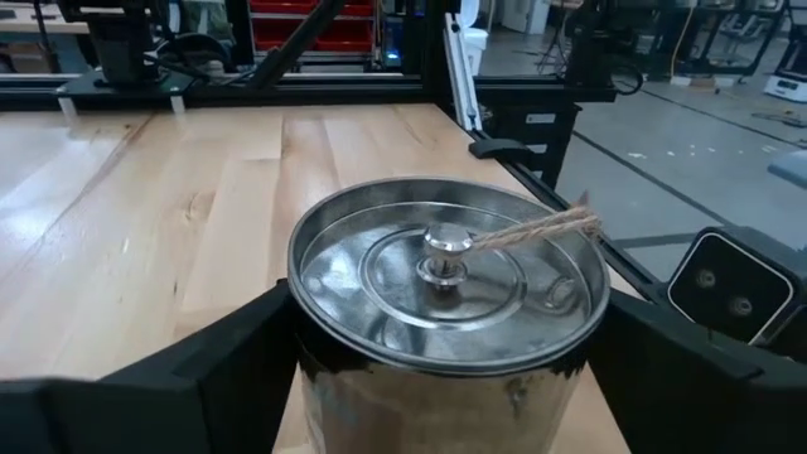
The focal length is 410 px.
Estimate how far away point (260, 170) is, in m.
0.34
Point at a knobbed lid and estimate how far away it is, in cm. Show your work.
Position in the image: (444, 308)
Edge pixels: (290, 250), (606, 303)
Size in pixels = √((606 − 290)² + (303 − 250)²) = 320 px
True size ≈ 7.0 cm
Distance = focal length × true size ÷ size in pixels = 410 × 7.0 ÷ 320 = 9.0 cm
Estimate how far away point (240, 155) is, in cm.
35.9
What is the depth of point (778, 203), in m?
2.07
